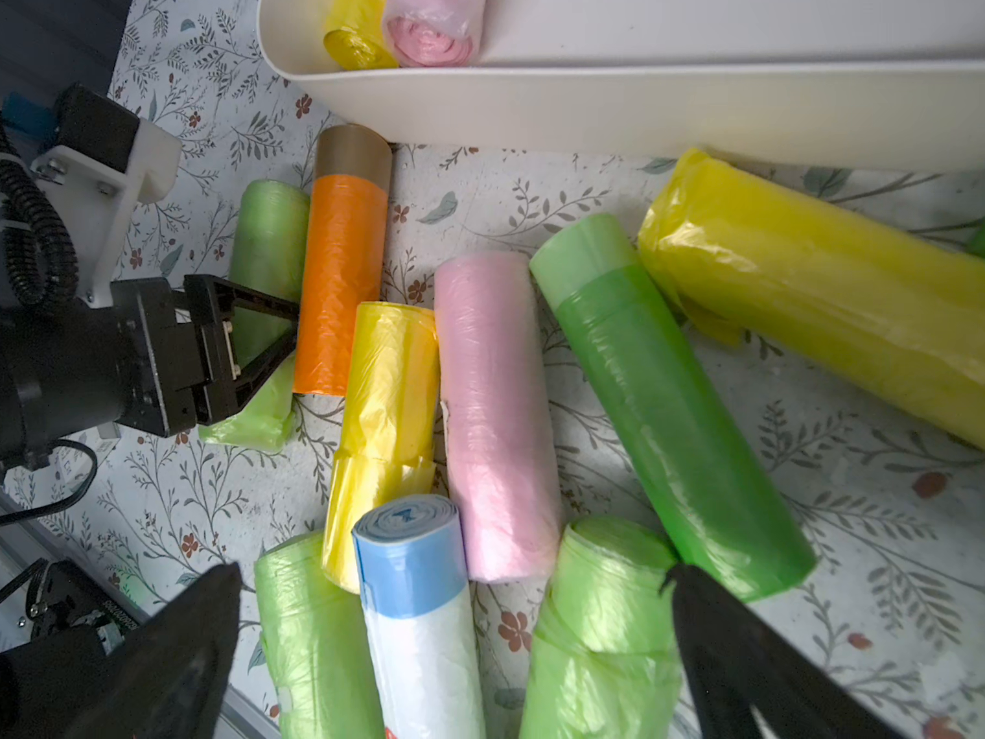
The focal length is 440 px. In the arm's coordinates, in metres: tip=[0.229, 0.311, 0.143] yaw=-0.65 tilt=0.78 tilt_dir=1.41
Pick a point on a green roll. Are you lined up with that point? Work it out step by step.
Green roll: pixel (718, 505)
Spot straight below the gripper: (562, 518)
Gap right in the image ≈ 0.058 m
Gap up in the image ≈ 0.010 m
Image right, in the arm's axes = (cos(yaw), sin(yaw)) = (cos(-0.65), sin(-0.65)) = (0.796, -0.605)
Image up, in the arm's axes = (-sin(yaw), cos(yaw)) = (0.605, 0.796)
Move = gap right · image right + gap up · image up = 0.058 · (0.796, -0.605) + 0.010 · (0.605, 0.796) = (0.052, -0.027) m
New position = tip + move = (0.229, 0.311) + (0.052, -0.027) = (0.281, 0.284) m
Length of the move = √(0.052² + (-0.027)²) = 0.059 m
Lined up (within 0.02 m)? 0.059 ≥ 0.02, so no
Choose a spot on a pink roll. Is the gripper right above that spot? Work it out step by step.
Pink roll: pixel (494, 394)
Spot straight below the gripper: (562, 518)
Gap right in the image ≈ -0.023 m
Gap up in the image ≈ 0.049 m
Image right, in the arm's axes = (cos(yaw), sin(yaw)) = (cos(-0.65), sin(-0.65)) = (0.796, -0.605)
Image up, in the arm's axes = (-sin(yaw), cos(yaw)) = (0.605, 0.796)
Move = gap right · image right + gap up · image up = -0.023 · (0.796, -0.605) + 0.049 · (0.605, 0.796) = (0.011, 0.053) m
New position = tip + move = (0.229, 0.311) + (0.011, 0.053) = (0.240, 0.364) m
Length of the move = √(0.011² + 0.053²) = 0.054 m
Lined up (within 0.02 m)? 0.054 ≥ 0.02, so no
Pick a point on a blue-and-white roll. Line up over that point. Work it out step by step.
Blue-and-white roll: pixel (407, 537)
Spot straight below the gripper: (562, 518)
Gap right in the image ≈ -0.054 m
Gap up in the image ≈ -0.006 m
Image right, in the arm's axes = (cos(yaw), sin(yaw)) = (cos(-0.65), sin(-0.65)) = (0.796, -0.605)
Image up, in the arm's axes = (-sin(yaw), cos(yaw)) = (0.605, 0.796)
Move = gap right · image right + gap up · image up = -0.054 · (0.796, -0.605) + (-0.006) · (0.605, 0.796) = (-0.047, 0.028) m
New position = tip + move = (0.229, 0.311) + (-0.047, 0.028) = (0.182, 0.339) m
Length of the move = √((-0.047)² + 0.028²) = 0.055 m
Lined up to begin with (within 0.02 m)? 0.055 ≥ 0.02, so no
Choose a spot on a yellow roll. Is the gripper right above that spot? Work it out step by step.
Yellow roll: pixel (973, 345)
Spot straight below the gripper: (562, 518)
Gap right in the image ≈ 0.128 m
Gap up in the image ≈ 0.057 m
Image right, in the arm's axes = (cos(yaw), sin(yaw)) = (cos(-0.65), sin(-0.65)) = (0.796, -0.605)
Image up, in the arm's axes = (-sin(yaw), cos(yaw)) = (0.605, 0.796)
Move = gap right · image right + gap up · image up = 0.128 · (0.796, -0.605) + 0.057 · (0.605, 0.796) = (0.136, -0.032) m
New position = tip + move = (0.229, 0.311) + (0.136, -0.032) = (0.365, 0.279) m
Length of the move = √(0.136² + (-0.032)²) = 0.140 m
Lined up (within 0.02 m)? 0.140 ≥ 0.02, so no
